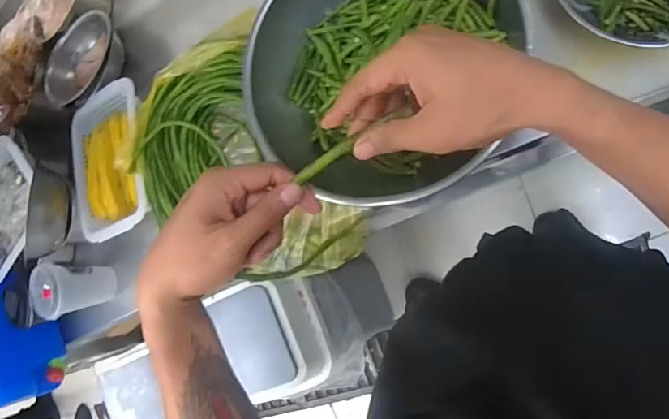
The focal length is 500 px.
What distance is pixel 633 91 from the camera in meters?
0.49

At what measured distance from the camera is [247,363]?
3.036 feet

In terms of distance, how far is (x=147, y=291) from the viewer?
1.100 feet

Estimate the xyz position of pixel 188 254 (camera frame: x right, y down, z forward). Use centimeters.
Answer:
(-10.0, 2.9, 32.7)

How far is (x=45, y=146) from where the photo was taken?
2.543 ft

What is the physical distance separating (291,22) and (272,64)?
5.9cm

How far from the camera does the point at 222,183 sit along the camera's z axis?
13.51 inches

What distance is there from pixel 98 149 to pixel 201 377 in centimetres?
48.4

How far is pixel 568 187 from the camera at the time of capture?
1.32 m

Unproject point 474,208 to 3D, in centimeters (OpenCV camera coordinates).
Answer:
(37.1, -0.4, 128.6)

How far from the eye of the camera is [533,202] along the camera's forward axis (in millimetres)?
1292

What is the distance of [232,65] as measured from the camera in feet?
2.12

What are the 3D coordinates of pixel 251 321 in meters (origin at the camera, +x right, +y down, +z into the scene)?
(-0.163, 0.212, 0.933)

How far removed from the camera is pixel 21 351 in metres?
0.76

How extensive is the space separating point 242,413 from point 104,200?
18.06 inches
